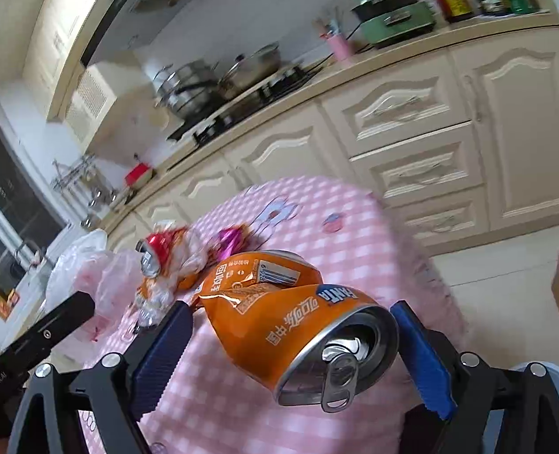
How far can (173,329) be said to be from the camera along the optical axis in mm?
93

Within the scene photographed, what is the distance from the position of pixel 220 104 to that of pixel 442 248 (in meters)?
1.097

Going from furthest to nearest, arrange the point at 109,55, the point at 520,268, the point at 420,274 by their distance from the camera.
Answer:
the point at 109,55
the point at 520,268
the point at 420,274

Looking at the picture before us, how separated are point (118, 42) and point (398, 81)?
1324 millimetres

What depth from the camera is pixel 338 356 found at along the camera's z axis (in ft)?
0.251

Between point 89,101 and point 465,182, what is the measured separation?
2.017 meters

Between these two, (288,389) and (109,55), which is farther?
(109,55)

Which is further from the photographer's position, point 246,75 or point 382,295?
point 246,75

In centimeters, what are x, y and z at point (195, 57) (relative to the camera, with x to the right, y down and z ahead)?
(-47.4, -94.3, 124.9)

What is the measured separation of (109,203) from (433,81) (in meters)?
2.111

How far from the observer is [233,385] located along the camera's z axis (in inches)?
7.41

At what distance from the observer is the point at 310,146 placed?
0.828 meters

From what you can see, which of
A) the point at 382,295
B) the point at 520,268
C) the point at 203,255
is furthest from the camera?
the point at 520,268

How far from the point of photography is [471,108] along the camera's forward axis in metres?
0.558

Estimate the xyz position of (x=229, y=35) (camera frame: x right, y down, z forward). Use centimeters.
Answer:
(-26.4, -97.2, 112.1)

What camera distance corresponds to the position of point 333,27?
912mm

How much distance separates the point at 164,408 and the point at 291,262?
0.206 meters

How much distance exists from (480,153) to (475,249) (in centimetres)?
42.6

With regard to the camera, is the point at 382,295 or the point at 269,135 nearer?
the point at 382,295

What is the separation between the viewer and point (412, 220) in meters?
0.884

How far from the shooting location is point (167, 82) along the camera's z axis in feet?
3.473

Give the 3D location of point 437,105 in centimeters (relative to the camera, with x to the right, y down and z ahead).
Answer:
(42.6, -33.5, 59.7)

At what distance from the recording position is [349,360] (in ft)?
0.257
